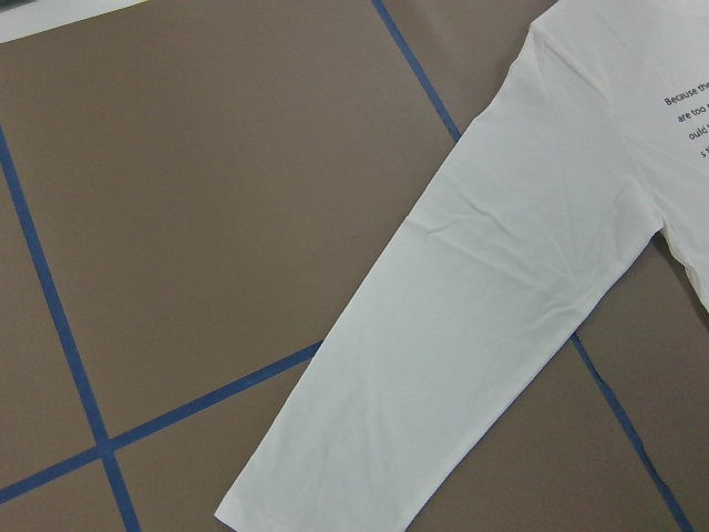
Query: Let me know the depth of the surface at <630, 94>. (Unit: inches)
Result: 22.1 inches
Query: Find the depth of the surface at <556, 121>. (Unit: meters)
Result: 0.539 meters
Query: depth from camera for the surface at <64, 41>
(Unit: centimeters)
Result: 50.5 centimeters
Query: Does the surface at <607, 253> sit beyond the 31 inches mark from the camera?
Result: no
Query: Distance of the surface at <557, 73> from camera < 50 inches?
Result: yes
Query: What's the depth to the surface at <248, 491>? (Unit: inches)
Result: 15.9 inches
